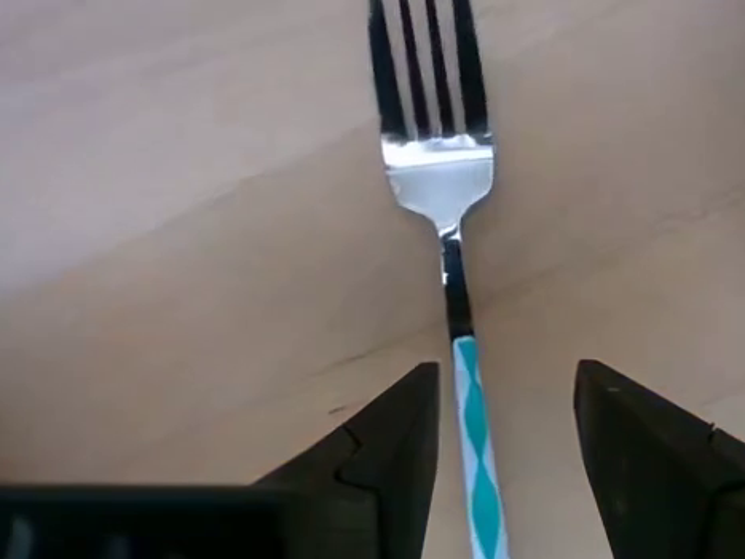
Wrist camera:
**Which lateral side of the fingertips, as seen in the photo, is the silver fork near 439,160 on?**
left

**The silver fork near 439,160 won't move. To reach it, does the teal-and-white handle near 473,419 go up or down in the image?**
up

